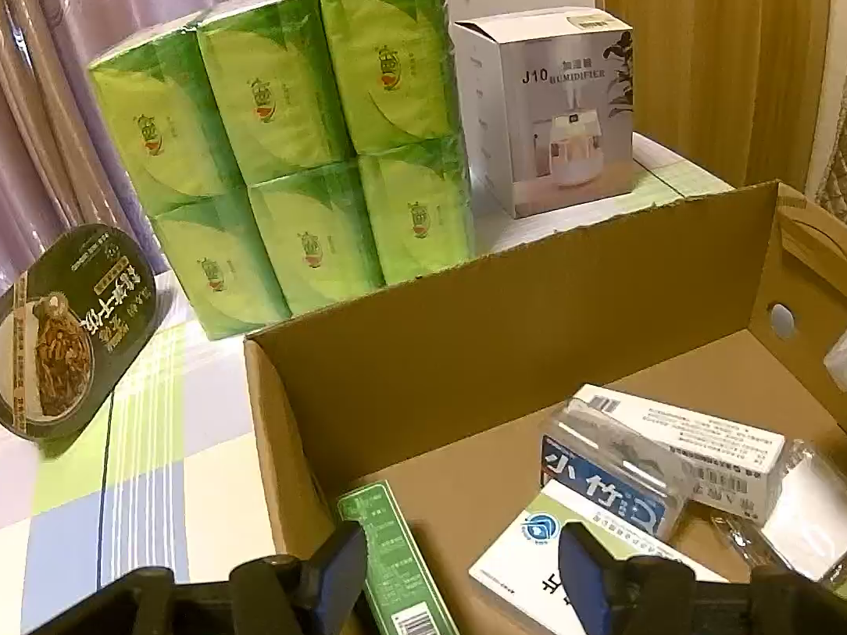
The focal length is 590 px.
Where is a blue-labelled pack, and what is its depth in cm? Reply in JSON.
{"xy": [609, 474], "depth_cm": 27.9}
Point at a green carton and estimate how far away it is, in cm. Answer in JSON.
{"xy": [410, 581], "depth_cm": 24.6}
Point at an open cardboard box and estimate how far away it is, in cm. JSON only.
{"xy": [515, 333], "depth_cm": 32.1}
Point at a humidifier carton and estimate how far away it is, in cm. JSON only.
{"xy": [555, 107], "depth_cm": 47.2}
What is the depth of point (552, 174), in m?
0.520
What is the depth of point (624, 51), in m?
0.450
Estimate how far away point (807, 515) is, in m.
0.262
